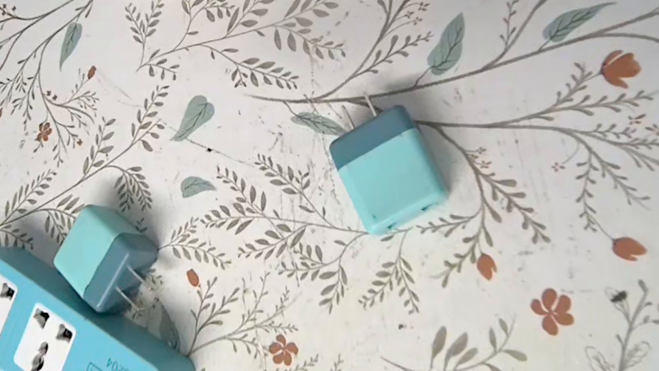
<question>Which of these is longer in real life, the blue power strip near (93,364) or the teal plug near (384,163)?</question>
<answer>blue power strip</answer>
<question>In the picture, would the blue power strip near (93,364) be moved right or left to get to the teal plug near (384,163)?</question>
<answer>right</answer>
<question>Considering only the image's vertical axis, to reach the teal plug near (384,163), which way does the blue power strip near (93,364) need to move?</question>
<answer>up</answer>
